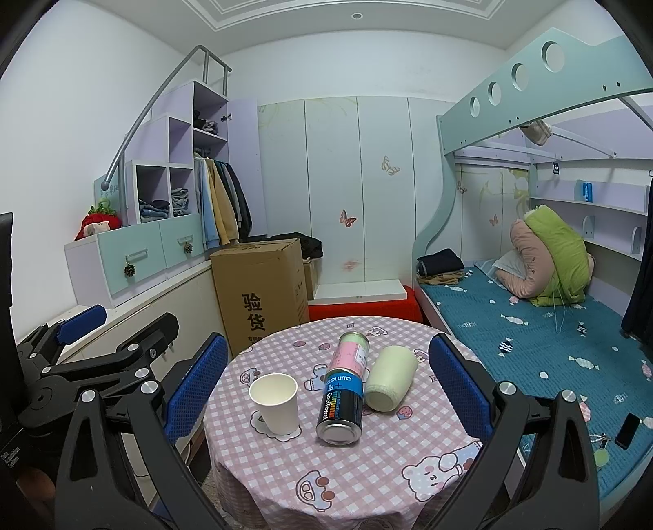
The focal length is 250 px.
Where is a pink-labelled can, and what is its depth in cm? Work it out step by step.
Pixel: (352, 350)
Endpoints: (334, 352), (367, 358)
Size in the image = √((367 - 334)² + (358 - 352)²) = 34 px
Physical size ≈ 6.3 cm
Depth = focal length · physical size / size in the image = 250 · 6.3 / 34 = 46.3 cm
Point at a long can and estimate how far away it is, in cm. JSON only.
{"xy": [341, 413], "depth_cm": 30.0}
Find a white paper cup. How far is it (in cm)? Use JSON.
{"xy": [273, 392], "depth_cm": 35.6}
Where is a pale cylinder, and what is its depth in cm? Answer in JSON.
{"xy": [393, 370], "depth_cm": 37.2}
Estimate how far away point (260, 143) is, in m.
1.734
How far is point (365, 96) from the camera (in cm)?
158.5
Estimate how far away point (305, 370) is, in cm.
50.0
